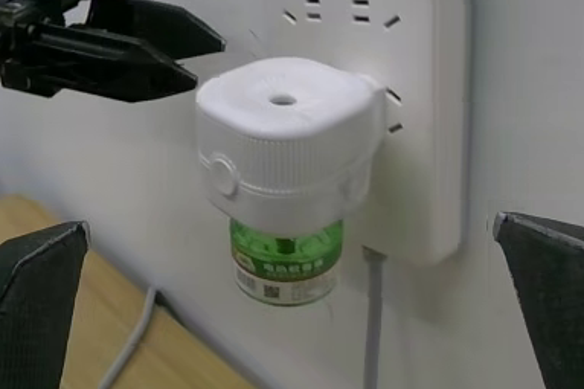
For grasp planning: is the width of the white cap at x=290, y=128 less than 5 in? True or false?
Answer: true
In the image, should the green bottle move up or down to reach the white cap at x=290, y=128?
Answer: up
